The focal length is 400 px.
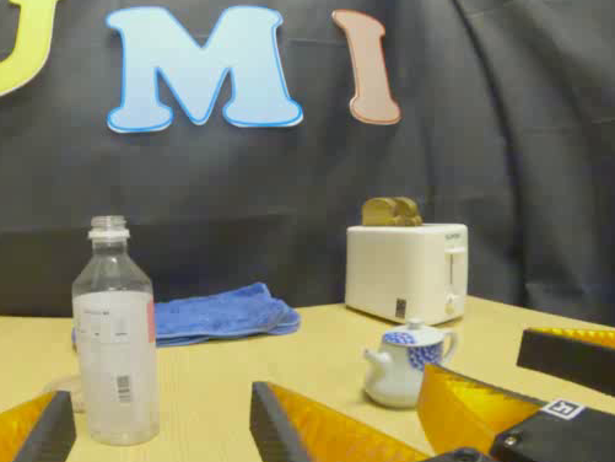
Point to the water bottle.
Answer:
(116, 338)

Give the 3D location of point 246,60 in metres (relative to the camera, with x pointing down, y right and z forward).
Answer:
(-0.403, -0.103, 0.751)

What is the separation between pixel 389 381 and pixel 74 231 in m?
0.60

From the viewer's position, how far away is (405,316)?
0.63 metres

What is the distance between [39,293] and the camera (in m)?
0.61

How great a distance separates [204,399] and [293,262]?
452mm

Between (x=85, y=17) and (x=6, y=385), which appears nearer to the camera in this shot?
(x=6, y=385)

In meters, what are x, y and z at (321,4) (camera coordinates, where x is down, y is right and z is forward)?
(-0.625, 0.092, 0.841)

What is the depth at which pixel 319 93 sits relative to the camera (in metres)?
0.82

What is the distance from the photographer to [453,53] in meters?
0.99

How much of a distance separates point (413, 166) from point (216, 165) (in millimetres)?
480

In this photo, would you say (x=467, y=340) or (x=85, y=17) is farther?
(x=85, y=17)

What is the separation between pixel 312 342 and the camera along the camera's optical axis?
0.58 metres

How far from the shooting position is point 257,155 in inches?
29.90

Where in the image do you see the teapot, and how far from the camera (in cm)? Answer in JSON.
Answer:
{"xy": [405, 365], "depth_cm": 35.8}

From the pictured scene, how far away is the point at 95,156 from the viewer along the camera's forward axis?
0.64 metres

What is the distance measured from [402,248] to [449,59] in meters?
0.72

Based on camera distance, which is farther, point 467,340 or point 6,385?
point 467,340

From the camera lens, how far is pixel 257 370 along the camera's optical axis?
1.540ft
